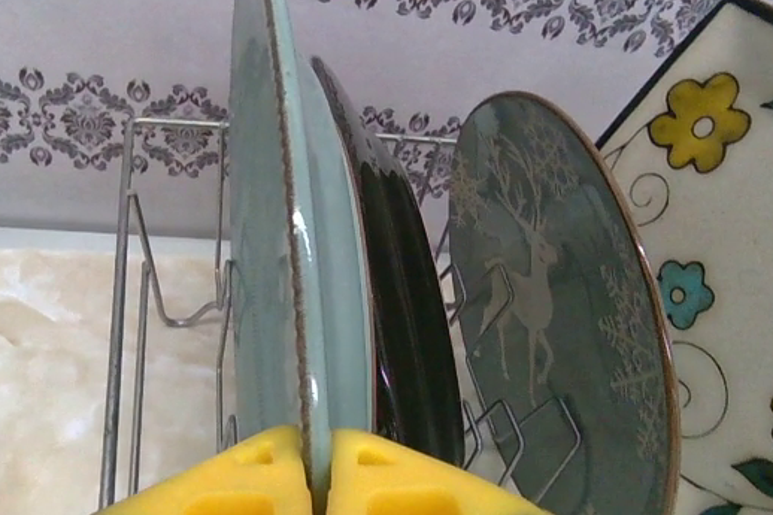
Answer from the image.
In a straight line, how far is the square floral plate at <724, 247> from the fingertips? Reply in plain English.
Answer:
271 mm.
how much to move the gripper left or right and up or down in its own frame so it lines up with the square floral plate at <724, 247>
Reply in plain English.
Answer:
You'd move 198 mm to the right and 51 mm down.
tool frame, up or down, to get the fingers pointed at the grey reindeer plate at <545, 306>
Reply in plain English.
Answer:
In the end effector's frame, pointing straight at the grey reindeer plate at <545, 306> requires the gripper to move down.
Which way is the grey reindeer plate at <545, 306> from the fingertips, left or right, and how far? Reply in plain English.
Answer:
Should be 114 mm to the right.
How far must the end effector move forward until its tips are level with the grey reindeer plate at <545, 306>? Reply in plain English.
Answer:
169 mm in the pointing direction.
